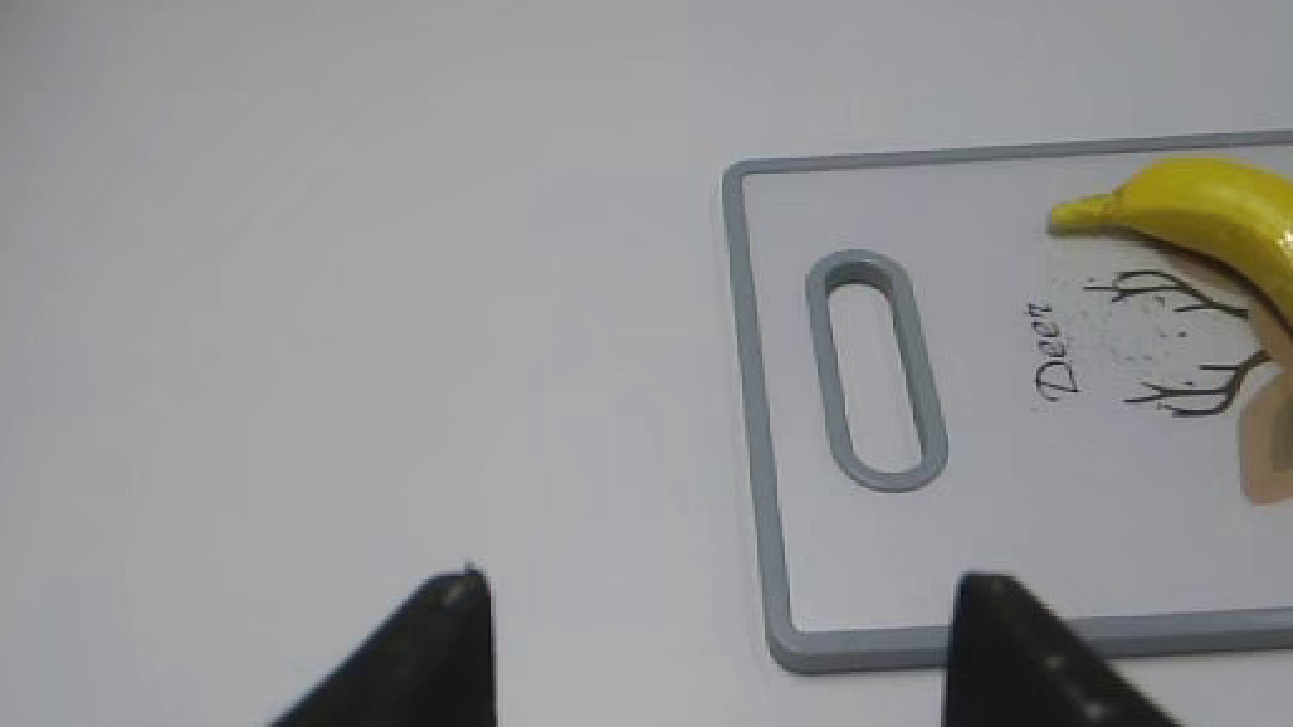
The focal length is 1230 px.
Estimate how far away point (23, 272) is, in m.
0.496
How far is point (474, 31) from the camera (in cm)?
59.9
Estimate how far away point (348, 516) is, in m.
0.412
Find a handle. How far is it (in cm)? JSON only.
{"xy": [849, 267], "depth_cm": 47.2}
